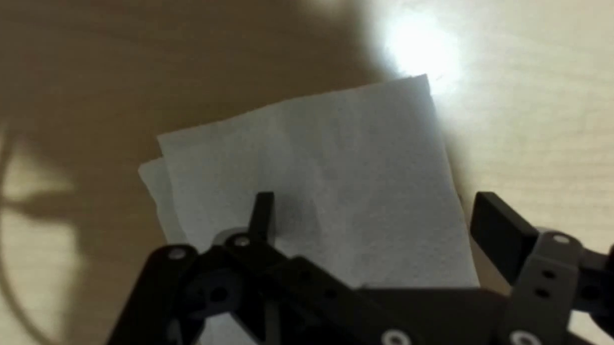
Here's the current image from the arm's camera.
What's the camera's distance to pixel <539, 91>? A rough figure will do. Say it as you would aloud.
One hundred seventy-six millimetres.
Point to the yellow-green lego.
Can't see any yellow-green lego.
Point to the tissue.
<325, 165>
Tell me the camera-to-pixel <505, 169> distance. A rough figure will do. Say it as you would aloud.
One hundred seventy-eight millimetres.
